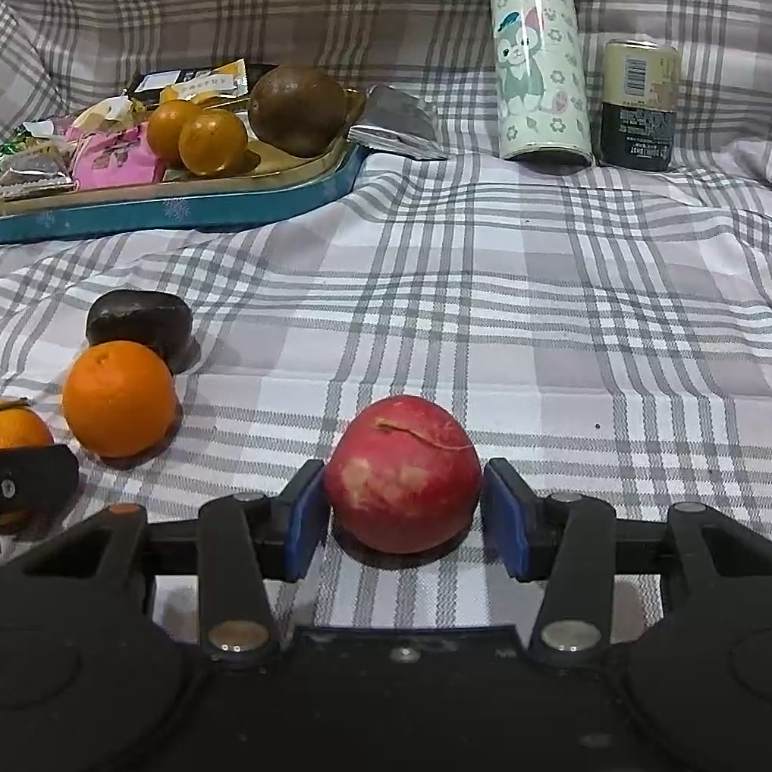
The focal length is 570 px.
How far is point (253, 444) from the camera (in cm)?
18.2
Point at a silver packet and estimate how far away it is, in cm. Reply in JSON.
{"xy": [398, 123], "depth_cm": 36.3}
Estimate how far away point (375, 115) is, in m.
0.356
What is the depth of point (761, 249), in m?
0.270
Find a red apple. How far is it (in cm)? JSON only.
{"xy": [403, 473], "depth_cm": 12.3}
